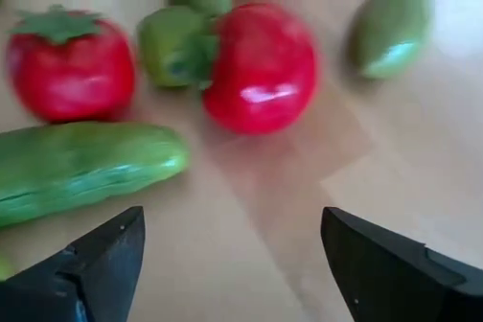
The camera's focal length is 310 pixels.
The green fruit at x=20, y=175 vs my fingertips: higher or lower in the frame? higher
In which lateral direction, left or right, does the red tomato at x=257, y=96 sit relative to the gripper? right
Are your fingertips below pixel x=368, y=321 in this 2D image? no
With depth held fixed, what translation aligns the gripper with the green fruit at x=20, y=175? 98 millimetres left and 3 millimetres up
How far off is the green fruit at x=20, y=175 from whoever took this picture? 147 millimetres
